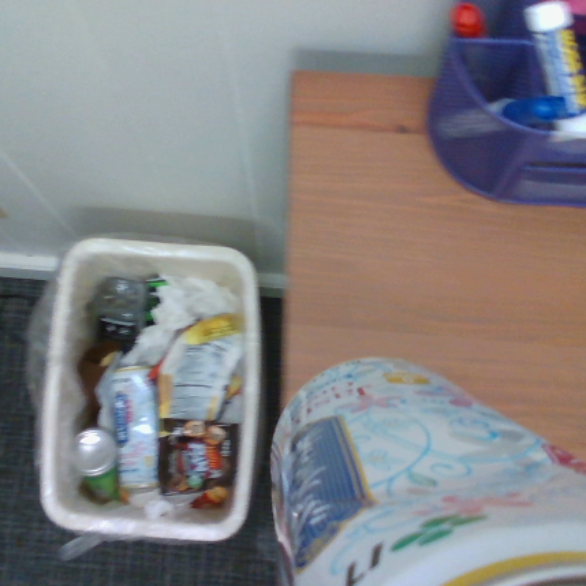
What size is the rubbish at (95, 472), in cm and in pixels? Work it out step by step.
Physical span ~ 8.2 cm
Edge pixels: (94, 429), (97, 501)
Span in pixels = sqrt((97 - 94)**2 + (501 - 429)**2) = 72 px
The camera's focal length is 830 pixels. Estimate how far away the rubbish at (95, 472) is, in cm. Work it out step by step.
Distance from the camera = focal length * physical span / span in pixels = 830 * 8.2 / 72 = 94.5 cm
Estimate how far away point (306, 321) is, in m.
0.518
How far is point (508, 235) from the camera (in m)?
0.523
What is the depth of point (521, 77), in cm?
50.0
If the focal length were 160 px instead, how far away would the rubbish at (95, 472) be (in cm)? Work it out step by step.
Distance from the camera = focal length * physical span / span in pixels = 160 * 8.2 / 72 = 18.2 cm
